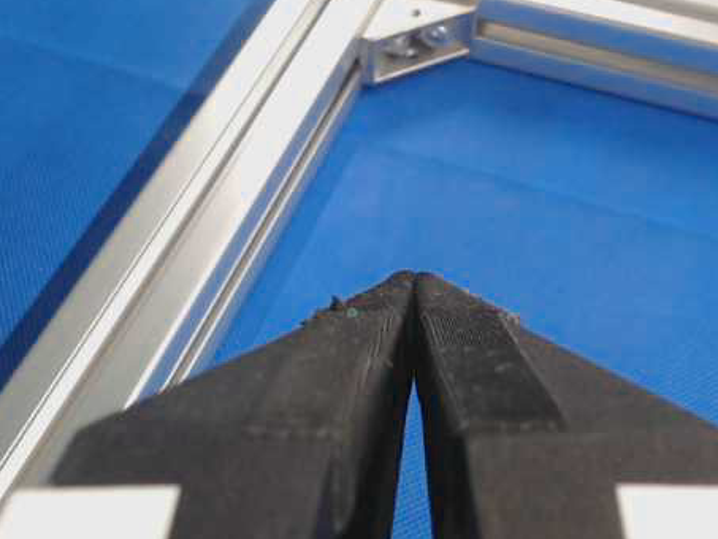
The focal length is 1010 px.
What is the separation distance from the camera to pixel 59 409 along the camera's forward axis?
226 millimetres

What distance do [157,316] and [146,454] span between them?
0.17m

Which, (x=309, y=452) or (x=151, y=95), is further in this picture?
(x=151, y=95)

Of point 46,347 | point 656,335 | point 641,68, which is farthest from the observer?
point 641,68

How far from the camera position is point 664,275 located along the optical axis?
0.939 feet

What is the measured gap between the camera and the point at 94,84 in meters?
0.34

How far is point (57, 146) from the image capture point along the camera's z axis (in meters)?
0.32

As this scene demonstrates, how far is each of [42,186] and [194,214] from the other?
0.206 feet

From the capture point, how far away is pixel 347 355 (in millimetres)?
100

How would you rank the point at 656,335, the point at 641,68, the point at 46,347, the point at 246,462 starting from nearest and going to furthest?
the point at 246,462 → the point at 46,347 → the point at 656,335 → the point at 641,68

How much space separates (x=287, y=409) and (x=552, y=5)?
262 mm

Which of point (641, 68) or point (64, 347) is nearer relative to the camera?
point (64, 347)

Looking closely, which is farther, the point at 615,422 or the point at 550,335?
the point at 550,335

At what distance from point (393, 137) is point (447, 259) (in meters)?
0.05

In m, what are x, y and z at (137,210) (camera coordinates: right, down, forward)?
(-0.058, -0.016, 0.266)

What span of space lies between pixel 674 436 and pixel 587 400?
1.2 cm

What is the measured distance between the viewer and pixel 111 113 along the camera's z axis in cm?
32.8

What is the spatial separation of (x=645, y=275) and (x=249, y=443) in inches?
9.09

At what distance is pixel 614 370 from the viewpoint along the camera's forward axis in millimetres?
266

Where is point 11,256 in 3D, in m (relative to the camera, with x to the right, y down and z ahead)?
(-0.099, -0.004, 0.291)

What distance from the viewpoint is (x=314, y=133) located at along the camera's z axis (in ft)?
1.01

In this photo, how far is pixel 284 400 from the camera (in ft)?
0.28

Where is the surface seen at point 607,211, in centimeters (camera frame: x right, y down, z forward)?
(7.5, -1.7, 30.1)
